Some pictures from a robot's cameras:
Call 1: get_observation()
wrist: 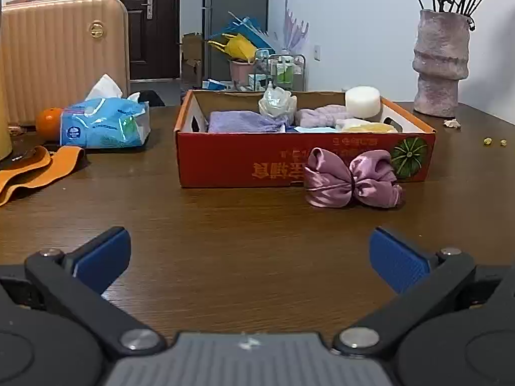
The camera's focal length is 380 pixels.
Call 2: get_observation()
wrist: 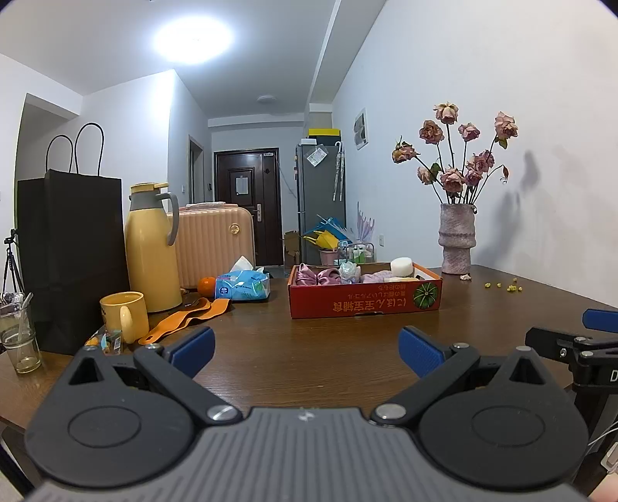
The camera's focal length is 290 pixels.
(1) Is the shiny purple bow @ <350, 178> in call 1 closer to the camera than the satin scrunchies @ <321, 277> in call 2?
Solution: Yes
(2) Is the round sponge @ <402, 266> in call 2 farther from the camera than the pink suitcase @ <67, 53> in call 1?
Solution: Yes
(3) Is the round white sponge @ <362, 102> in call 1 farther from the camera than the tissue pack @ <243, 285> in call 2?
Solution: No
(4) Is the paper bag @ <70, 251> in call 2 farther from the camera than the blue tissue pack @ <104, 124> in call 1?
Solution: No
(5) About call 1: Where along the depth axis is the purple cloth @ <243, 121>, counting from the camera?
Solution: Roughly 0.572 meters
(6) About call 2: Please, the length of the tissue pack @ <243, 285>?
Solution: Roughly 0.134 meters
